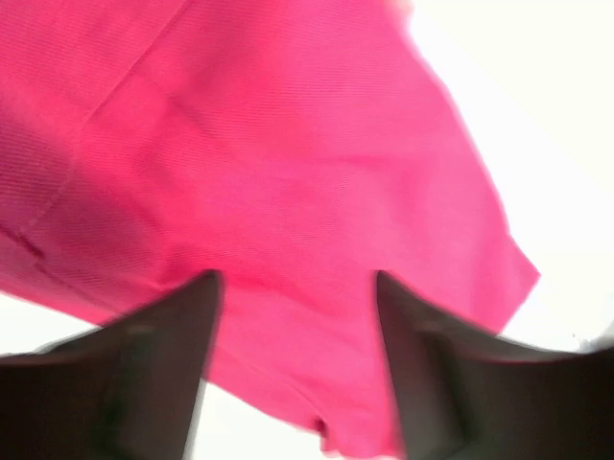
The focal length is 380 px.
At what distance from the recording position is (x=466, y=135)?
28.4 cm

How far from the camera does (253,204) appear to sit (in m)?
0.207

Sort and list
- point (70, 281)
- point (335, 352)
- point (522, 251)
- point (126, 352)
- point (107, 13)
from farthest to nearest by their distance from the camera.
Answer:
point (522, 251) → point (335, 352) → point (70, 281) → point (107, 13) → point (126, 352)

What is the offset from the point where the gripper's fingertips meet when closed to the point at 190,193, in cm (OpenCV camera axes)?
(-5.3, -3.7, 3.4)

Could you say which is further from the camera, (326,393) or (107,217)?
(326,393)

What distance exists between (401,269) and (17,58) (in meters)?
0.261

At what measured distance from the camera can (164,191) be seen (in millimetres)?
178

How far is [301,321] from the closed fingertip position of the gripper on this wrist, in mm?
126

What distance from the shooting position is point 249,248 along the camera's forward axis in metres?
0.215

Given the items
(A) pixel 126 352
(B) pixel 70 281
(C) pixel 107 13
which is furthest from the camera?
(B) pixel 70 281

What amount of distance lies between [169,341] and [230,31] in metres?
0.141

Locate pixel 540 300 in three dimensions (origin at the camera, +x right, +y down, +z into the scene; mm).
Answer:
(308, 87, 497)

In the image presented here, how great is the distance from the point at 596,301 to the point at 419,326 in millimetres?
705

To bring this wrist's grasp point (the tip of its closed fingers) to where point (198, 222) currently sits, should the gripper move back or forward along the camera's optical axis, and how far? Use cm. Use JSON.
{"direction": "forward", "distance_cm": 4.4}

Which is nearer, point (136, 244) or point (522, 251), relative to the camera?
point (136, 244)

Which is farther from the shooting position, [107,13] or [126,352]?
[107,13]

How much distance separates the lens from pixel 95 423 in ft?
0.209

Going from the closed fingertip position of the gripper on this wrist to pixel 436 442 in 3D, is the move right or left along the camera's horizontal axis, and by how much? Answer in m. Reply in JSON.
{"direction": "right", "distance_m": 0.032}

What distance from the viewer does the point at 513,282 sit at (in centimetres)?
41.5

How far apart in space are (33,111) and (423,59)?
0.692 feet

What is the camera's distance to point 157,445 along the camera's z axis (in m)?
0.089

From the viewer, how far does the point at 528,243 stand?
418 millimetres

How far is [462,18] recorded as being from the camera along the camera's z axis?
0.813 feet

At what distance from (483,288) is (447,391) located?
1.135 feet

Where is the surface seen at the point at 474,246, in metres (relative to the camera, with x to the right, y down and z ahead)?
(0.151, 0.010, 0.343)

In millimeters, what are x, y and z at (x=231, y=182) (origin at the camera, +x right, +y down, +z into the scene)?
(-40, -27, 194)

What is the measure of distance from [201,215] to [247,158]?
3.7cm
